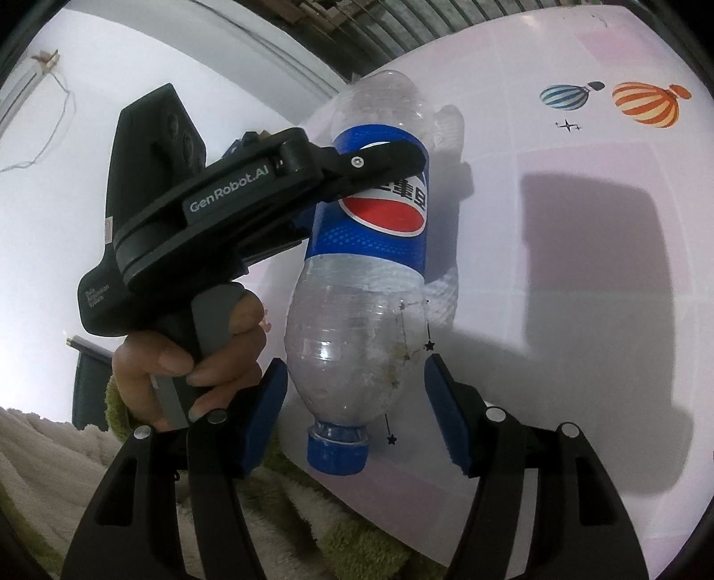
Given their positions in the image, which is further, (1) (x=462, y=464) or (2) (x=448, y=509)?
(2) (x=448, y=509)

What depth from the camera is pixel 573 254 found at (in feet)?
0.321

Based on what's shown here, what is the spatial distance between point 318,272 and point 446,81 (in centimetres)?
27.6

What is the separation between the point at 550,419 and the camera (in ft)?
0.268

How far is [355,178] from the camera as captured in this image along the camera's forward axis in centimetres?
10.2

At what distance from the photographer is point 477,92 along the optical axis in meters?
0.184

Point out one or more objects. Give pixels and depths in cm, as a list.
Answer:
- blue cap [337, 451]: 10.5 cm

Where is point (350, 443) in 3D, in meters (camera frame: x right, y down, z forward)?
(-0.002, 0.064, 0.106)

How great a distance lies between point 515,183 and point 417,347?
11.2cm

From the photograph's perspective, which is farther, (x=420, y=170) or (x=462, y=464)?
(x=420, y=170)

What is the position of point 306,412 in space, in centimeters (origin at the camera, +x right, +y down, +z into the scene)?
(-3.5, 8.4, 18.1)

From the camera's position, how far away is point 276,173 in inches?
3.07

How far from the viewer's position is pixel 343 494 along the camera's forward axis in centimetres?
13.1

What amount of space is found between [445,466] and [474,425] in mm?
51

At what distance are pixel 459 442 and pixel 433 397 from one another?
0.031 meters

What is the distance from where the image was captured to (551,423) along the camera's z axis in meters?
0.081

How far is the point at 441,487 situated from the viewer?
0.099m

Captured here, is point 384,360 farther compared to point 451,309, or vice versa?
point 451,309
